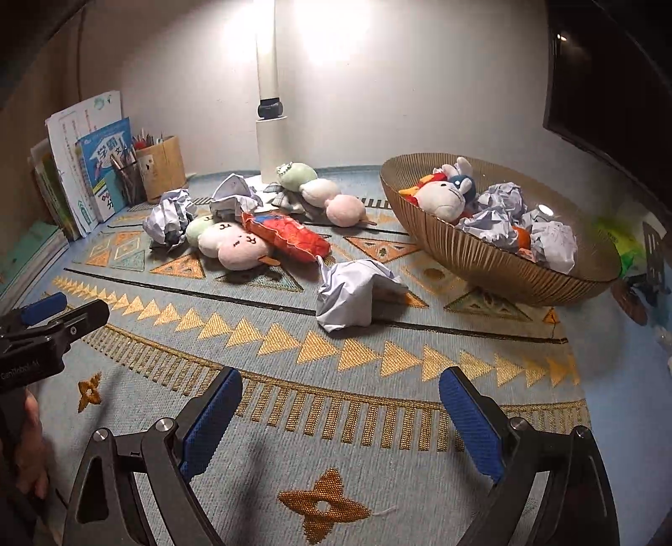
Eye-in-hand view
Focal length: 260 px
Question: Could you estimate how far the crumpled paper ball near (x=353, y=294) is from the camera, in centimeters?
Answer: about 16.2 centimeters

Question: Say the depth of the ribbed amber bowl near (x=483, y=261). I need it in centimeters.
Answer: about 13.9 centimeters

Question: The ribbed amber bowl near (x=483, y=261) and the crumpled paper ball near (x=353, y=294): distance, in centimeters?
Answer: about 8.5 centimeters

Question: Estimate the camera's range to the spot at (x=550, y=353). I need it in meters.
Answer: about 0.152 meters

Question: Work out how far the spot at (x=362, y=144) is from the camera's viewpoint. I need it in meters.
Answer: about 0.354 meters

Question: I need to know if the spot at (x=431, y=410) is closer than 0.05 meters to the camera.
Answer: no

